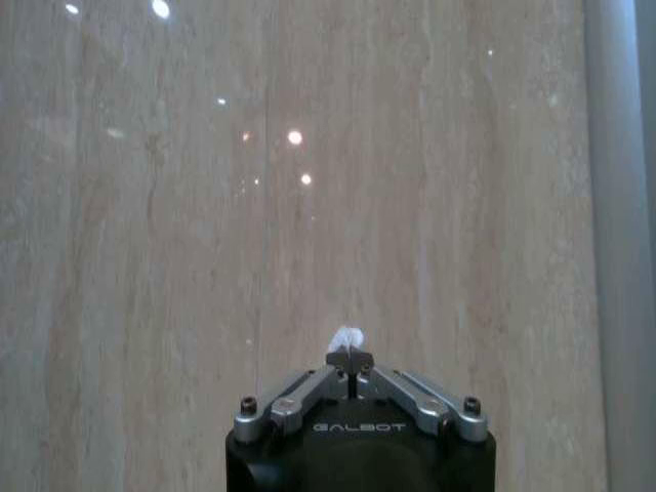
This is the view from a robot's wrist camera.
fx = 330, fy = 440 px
Query: Estimate the true distance between pixel (x=88, y=417) and pixel (x=615, y=243). [centimetres]
Result: 40.6
Query: From this vantage point, how far off is pixel (x=615, y=243) in centimetres?
Result: 24.4
Query: What's the camera depth reading for pixel (x=547, y=58) in centimetres?
Result: 27.1
Query: Determine whether pixel (x=443, y=42) is positioned at a distance of less than 10 cm from the camera. Reply YES or NO.
Result: NO
